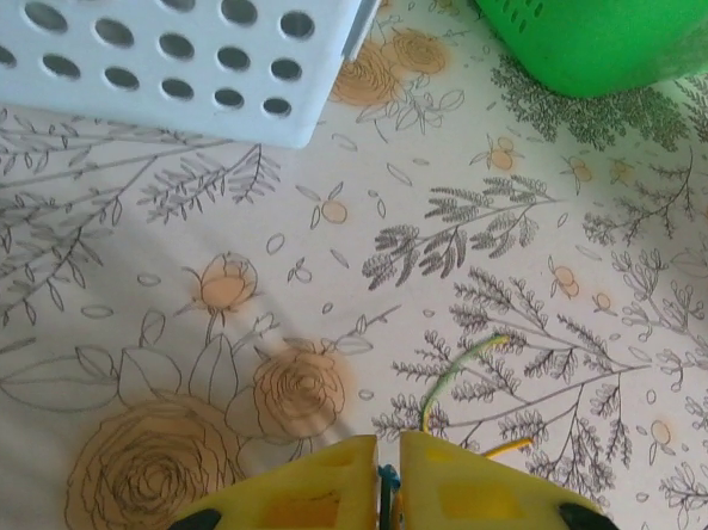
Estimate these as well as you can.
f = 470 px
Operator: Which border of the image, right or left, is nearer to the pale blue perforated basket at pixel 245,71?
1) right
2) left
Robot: 2)
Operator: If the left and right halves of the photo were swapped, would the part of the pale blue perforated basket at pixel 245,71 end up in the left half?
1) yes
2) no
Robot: 2)
